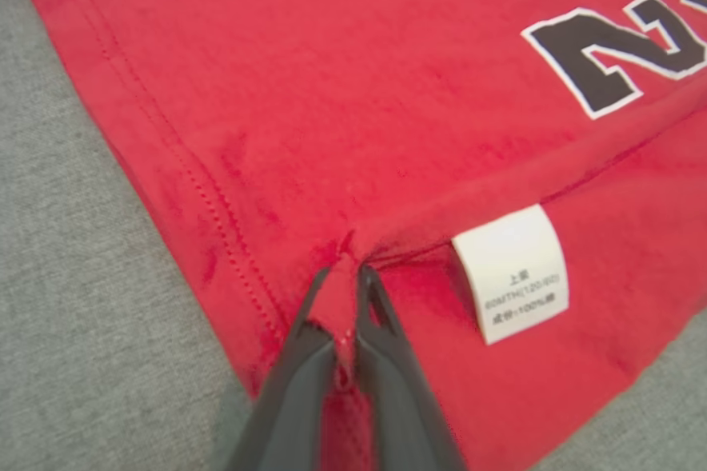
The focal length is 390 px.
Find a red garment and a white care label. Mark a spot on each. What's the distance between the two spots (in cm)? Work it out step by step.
Red garment: at (336, 119), depth ≈ 12.2 cm
White care label: at (510, 249), depth ≈ 9.9 cm
Difference in the image plane ≈ 6.1 cm
Depth difference = 12.2 − 9.9 = 2.3 cm
Total distance = √(difference in the image plane² + depth difference²) = √(6.1² + 2.3²) = 6.5 cm
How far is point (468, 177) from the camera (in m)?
0.119
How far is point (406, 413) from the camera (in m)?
0.065
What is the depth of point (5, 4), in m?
0.126
